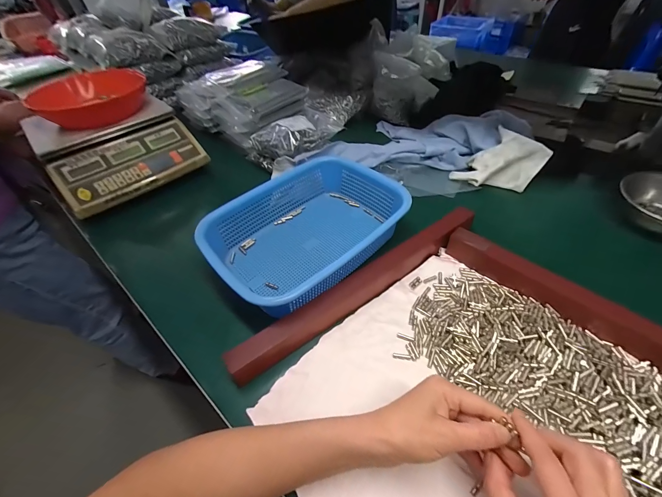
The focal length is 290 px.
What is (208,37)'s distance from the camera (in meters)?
0.87

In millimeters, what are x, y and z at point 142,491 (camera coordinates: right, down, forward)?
(-146, 189, 227)

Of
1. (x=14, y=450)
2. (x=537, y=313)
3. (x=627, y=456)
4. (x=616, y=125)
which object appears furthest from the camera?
(x=14, y=450)

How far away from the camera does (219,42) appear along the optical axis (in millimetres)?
883

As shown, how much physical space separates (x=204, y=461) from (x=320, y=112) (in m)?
0.73

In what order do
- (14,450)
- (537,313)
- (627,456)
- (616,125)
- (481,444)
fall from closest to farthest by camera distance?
1. (481,444)
2. (627,456)
3. (537,313)
4. (616,125)
5. (14,450)

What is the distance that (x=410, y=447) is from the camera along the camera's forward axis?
0.734 ft

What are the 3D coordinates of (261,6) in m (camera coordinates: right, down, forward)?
(-0.280, -0.970, 1.170)

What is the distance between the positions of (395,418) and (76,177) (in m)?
0.63

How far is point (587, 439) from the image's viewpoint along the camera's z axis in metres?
0.27

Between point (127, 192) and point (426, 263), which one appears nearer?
point (426, 263)

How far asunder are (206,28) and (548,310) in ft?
3.56

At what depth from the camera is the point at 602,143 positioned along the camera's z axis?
0.61m

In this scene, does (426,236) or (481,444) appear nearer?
(481,444)

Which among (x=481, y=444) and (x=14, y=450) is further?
(x=14, y=450)

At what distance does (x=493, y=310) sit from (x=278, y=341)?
0.27m

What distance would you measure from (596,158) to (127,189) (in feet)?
2.93

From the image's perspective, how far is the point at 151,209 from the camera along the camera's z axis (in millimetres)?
615

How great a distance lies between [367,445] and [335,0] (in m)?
1.47

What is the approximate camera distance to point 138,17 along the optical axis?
2.799 feet

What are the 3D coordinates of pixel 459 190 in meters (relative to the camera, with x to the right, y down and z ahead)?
(0.240, -0.108, 0.543)

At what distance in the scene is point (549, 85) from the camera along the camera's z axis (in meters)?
1.43

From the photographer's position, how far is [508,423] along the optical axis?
23.2 cm
